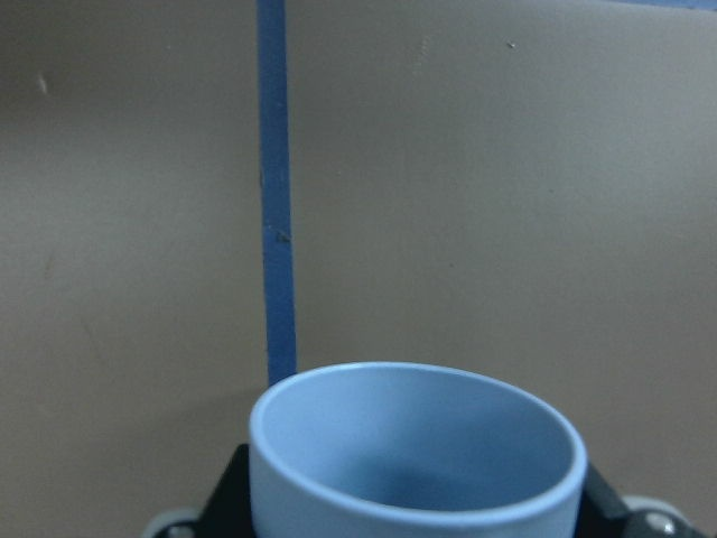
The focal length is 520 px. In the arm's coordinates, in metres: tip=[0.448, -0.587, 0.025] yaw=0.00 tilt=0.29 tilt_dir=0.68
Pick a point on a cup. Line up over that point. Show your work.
Cup: at (370, 448)
Going straight down, the gripper lands at: (399, 458)
Gap right in the picture ≈ -0.009 m
Gap up in the picture ≈ 0.003 m
Picture right, in the arm's axes = (cos(yaw), sin(yaw)) = (cos(0.00), sin(0.00)) = (1.000, 0.000)
Picture up, in the arm's axes = (-sin(yaw), cos(yaw)) = (0.000, 1.000)
Move = gap right × picture right + gap up × picture up = -0.009 × (1.000, 0.000) + 0.003 × (0.000, 1.000) = (-0.009, 0.003) m
Target = tip + move = (0.448, -0.587) + (-0.009, 0.003) = (0.439, -0.584) m
Length of the move = √((-0.009)² + 0.003²) = 0.009 m
Already lined up (within 0.02 m)? 0.009 < 0.02, so yes
